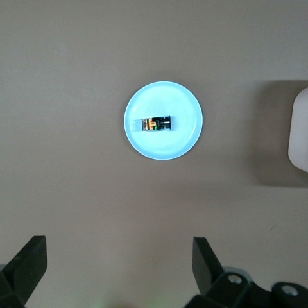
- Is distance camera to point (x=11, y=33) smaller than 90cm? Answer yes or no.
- yes
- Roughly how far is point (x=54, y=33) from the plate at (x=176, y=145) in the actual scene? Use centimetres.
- around 39.8cm
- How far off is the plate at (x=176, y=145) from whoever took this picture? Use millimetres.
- around 617mm
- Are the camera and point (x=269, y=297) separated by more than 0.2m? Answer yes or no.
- no
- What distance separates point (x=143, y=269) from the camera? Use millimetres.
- around 669mm
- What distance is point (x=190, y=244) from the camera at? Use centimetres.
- around 66.3cm
